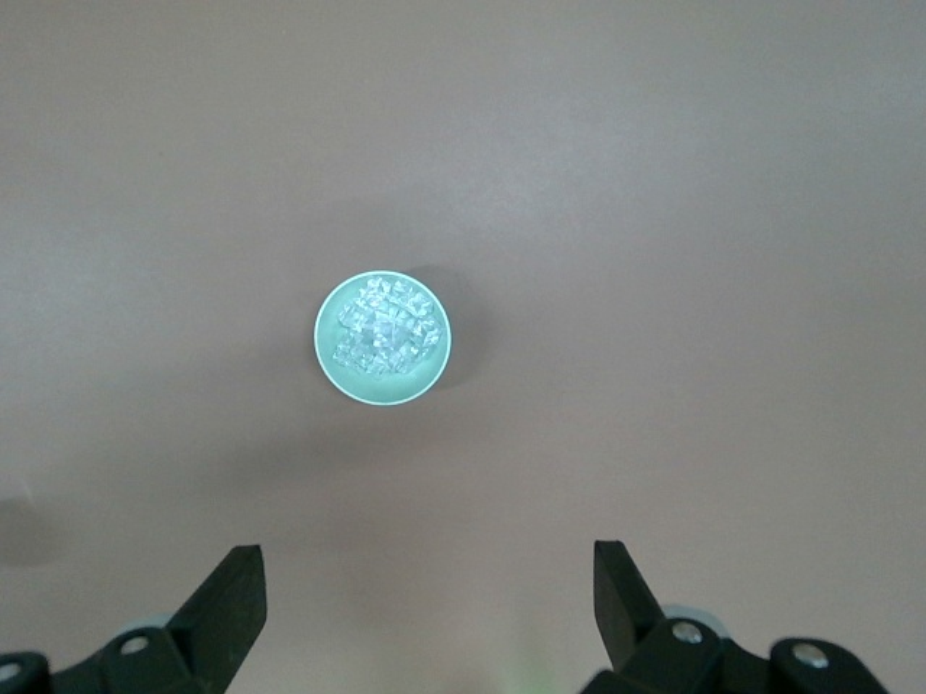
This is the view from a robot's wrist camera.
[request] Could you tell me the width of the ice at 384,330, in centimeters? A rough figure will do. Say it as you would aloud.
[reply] Ten centimetres
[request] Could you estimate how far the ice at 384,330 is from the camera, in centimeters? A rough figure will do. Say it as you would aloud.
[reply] Fifty-eight centimetres
